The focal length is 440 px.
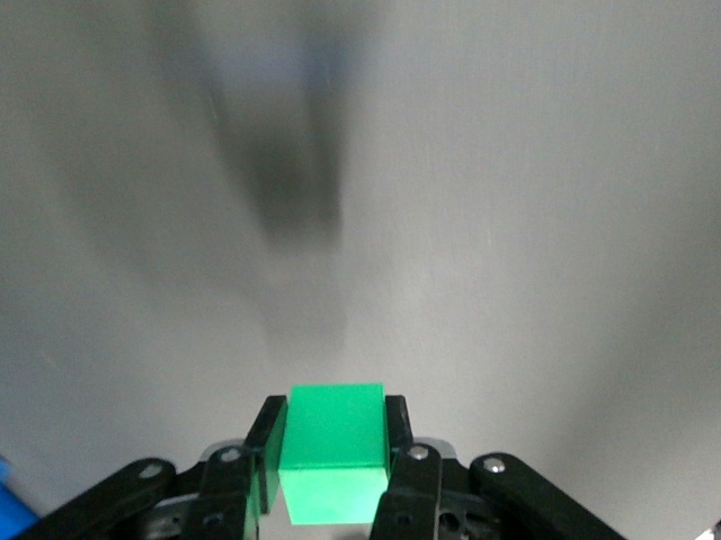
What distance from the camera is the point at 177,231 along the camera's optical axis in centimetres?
20.5

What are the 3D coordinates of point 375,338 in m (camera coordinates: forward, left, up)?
(0.253, -0.007, -0.037)

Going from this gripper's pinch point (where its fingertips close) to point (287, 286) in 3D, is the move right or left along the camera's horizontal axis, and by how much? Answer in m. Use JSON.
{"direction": "left", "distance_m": 0.029}

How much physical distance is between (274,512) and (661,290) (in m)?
0.338

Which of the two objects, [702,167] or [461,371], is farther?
[461,371]

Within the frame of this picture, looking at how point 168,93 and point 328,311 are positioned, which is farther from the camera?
point 328,311

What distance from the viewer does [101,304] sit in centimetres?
22.8

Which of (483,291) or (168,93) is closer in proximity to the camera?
(168,93)

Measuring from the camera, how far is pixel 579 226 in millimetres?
213

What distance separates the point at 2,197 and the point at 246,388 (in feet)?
0.522

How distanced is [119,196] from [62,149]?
27mm

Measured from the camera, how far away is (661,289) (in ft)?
0.790

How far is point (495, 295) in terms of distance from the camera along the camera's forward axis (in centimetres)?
23.7

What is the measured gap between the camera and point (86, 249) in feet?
0.682

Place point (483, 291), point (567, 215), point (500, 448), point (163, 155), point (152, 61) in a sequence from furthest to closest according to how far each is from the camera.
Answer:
1. point (500, 448)
2. point (483, 291)
3. point (567, 215)
4. point (163, 155)
5. point (152, 61)

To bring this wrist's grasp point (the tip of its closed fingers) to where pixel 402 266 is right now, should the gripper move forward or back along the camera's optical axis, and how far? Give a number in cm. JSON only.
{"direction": "forward", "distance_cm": 5.9}

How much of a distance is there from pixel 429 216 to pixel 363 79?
0.069 metres

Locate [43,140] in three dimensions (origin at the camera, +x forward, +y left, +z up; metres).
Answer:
(0.176, 0.131, 0.055)

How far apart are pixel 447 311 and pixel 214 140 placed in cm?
14.6

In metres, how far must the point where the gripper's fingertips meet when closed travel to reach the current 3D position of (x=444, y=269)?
0.103

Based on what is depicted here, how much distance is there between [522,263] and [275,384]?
0.534 ft

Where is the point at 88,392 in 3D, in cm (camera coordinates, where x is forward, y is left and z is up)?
(26.9, 17.1, -7.3)

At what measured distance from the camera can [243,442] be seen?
0.128m

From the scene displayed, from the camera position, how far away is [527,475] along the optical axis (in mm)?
106

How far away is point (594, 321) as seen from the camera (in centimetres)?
25.3

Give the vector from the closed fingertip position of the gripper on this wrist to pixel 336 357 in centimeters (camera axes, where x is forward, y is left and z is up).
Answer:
(9.6, 0.6, 1.3)

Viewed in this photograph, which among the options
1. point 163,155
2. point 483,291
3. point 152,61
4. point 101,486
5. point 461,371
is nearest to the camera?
point 101,486
